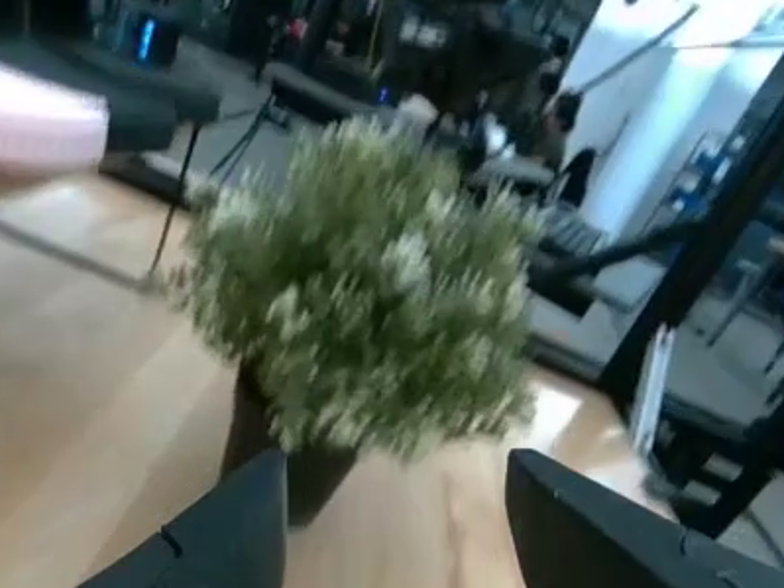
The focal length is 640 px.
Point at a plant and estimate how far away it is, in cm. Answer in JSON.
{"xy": [348, 284], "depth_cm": 29.7}
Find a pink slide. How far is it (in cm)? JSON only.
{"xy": [34, 120], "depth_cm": 26.2}
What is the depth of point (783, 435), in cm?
83.0
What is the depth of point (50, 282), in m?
0.528
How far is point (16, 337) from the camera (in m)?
0.446
